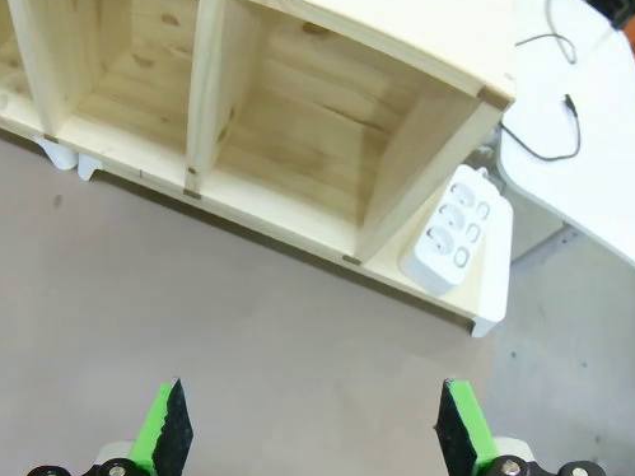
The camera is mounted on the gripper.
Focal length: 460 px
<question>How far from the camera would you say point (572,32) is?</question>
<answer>46.2 in</answer>
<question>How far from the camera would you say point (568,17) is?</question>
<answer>48.1 in</answer>
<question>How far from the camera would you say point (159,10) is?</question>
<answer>19.6 in</answer>
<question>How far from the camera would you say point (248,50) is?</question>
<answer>16.3 in</answer>
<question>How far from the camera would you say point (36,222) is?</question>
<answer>19.0 in</answer>
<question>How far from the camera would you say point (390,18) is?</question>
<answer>10.6 in</answer>
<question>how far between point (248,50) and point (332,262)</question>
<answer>10.9 in</answer>
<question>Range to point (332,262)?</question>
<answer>22.5 in</answer>
